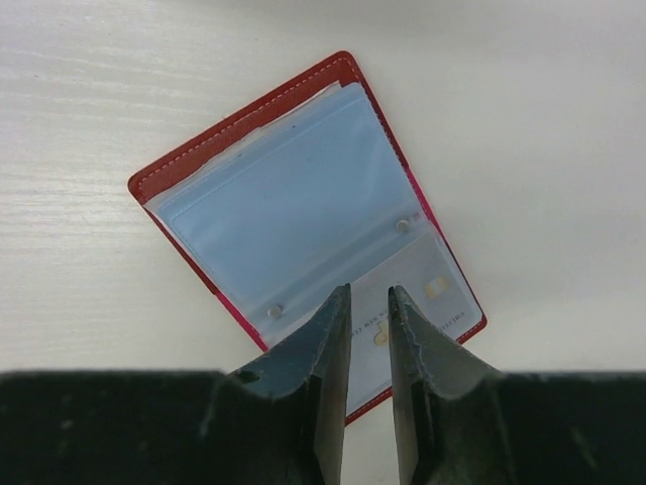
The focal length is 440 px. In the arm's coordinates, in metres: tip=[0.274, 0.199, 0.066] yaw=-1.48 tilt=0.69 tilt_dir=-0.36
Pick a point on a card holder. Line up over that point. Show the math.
Card holder: at (291, 211)
Where the gripper would land: (331, 252)
Gap right in the image ≈ -0.017 m
Gap up in the image ≈ 0.020 m
Image right, in the arm's axes = (cos(yaw), sin(yaw)) = (cos(-1.48), sin(-1.48)) = (0.091, -0.996)
Image up, in the arm's axes = (-sin(yaw), cos(yaw)) = (0.996, 0.091)
Move = gap right × image right + gap up × image up = -0.017 × (0.091, -0.996) + 0.020 × (0.996, 0.091) = (0.018, 0.019) m
New position = tip + move = (0.274, 0.199) + (0.018, 0.019) = (0.292, 0.218) m
Length of the move = √(0.018² + 0.019²) = 0.026 m
Lined up before the move (within 0.02 m)? 0.026 ≥ 0.02, so no
